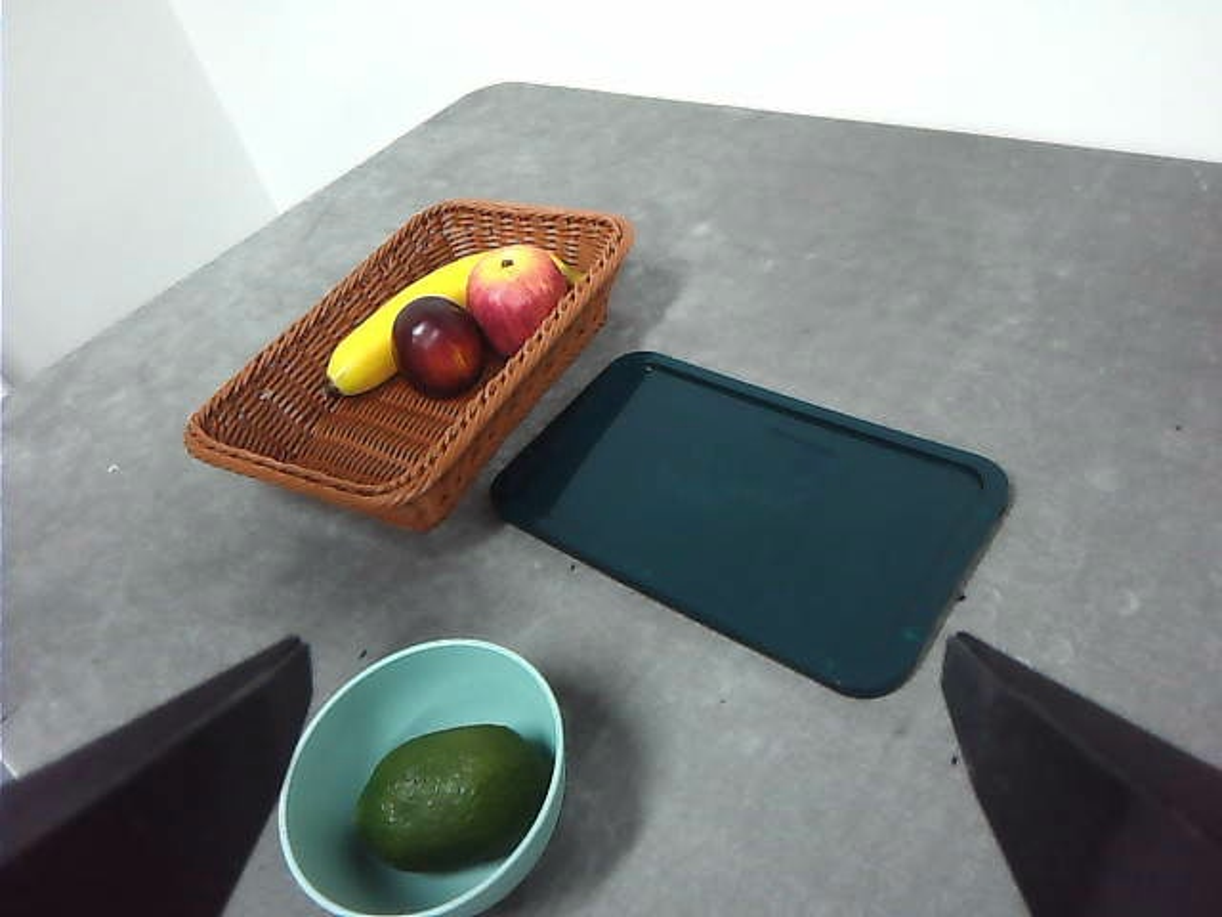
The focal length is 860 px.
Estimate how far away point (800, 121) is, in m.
0.807
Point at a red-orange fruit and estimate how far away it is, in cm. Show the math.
Position in the image: (516, 298)
Edge pixels: (477, 322), (552, 254)
Size in pixels = √((552 - 477)² + (322 - 254)²) = 101 px
True size ≈ 7.0 cm
Depth = focal length · true size / size in pixels = 860 · 7.0 / 101 = 59.6 cm
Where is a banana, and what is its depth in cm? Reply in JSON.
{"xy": [363, 356], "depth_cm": 59.2}
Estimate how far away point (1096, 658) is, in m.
0.393
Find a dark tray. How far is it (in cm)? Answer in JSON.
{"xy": [755, 514], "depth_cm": 48.2}
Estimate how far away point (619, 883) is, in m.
0.362
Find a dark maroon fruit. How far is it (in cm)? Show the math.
Position in the image: (440, 344)
Edge pixels: (407, 377), (469, 315)
Size in pixels = √((469 - 407)² + (377 - 315)²) = 88 px
True size ≈ 5.9 cm
Depth = focal length · true size / size in pixels = 860 · 5.9 / 88 = 57.7 cm
